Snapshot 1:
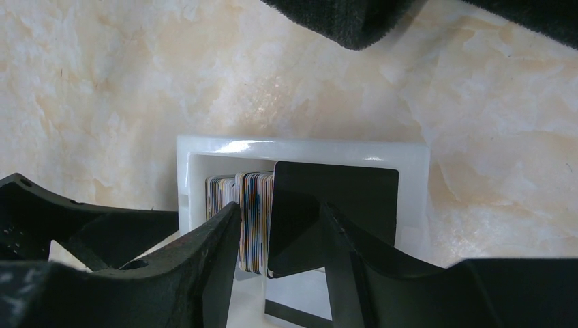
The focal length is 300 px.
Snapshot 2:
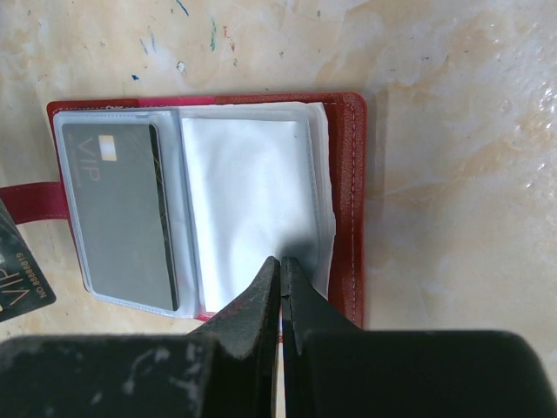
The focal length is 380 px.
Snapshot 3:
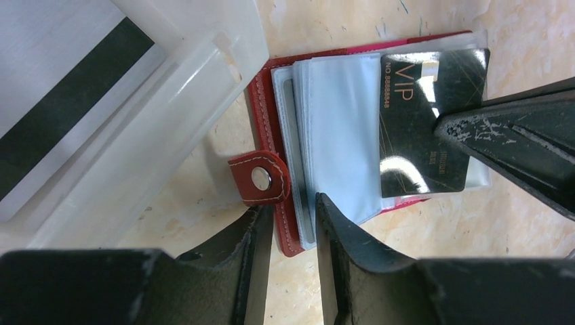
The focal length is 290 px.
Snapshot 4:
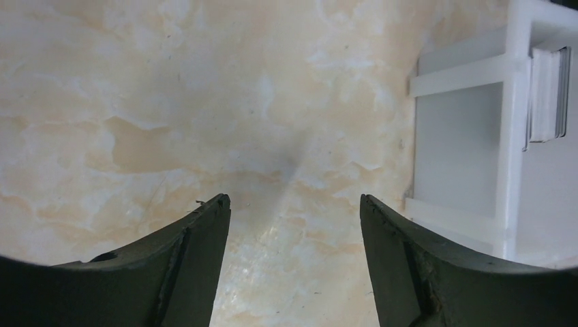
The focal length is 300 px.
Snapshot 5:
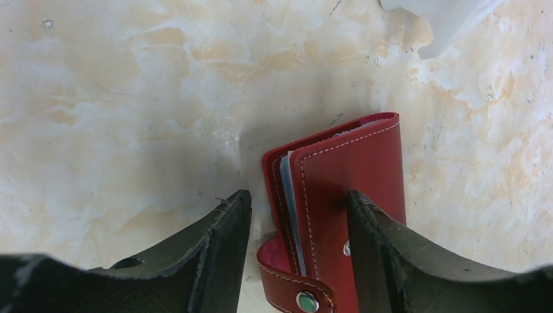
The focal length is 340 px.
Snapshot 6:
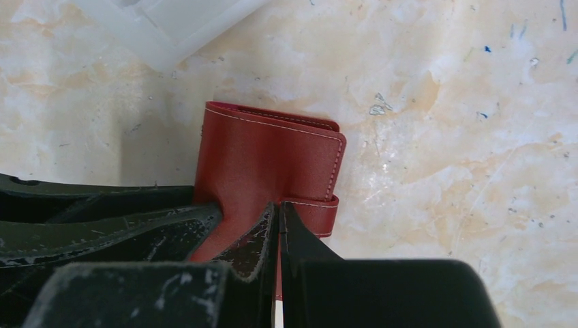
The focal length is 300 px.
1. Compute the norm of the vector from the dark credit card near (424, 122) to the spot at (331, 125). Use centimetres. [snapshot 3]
6.0 cm
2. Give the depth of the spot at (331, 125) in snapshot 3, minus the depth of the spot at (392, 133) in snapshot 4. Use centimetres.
-7.1 cm
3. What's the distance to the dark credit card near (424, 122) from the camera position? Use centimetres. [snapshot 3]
16.9 cm
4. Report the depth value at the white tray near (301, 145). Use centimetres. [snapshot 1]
14.4 cm
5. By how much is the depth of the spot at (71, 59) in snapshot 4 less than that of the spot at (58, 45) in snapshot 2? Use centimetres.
3.5 cm
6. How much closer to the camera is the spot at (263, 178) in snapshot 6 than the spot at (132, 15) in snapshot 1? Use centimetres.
10.1 cm
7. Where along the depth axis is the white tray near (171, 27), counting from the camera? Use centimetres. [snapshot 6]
12.0 cm
